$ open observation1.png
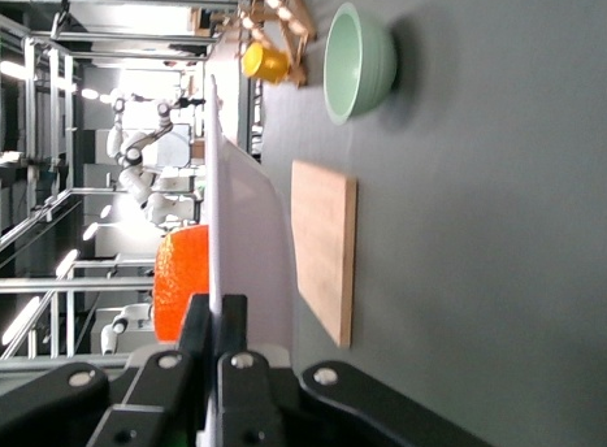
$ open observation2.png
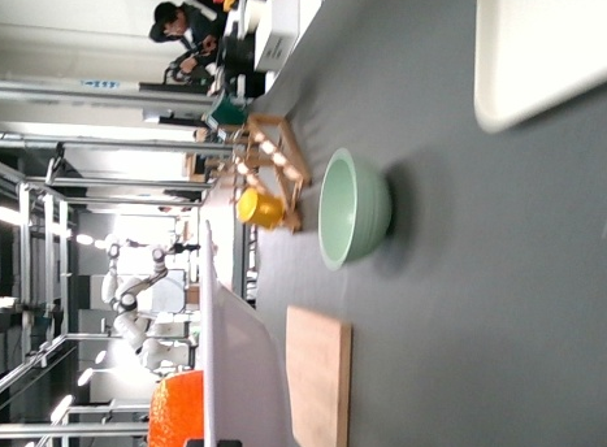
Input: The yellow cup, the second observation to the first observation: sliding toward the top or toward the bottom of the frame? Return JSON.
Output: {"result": "toward the top"}
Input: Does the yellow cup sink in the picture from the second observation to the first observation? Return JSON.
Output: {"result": "no"}
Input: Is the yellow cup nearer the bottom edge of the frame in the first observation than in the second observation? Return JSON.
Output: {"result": "no"}
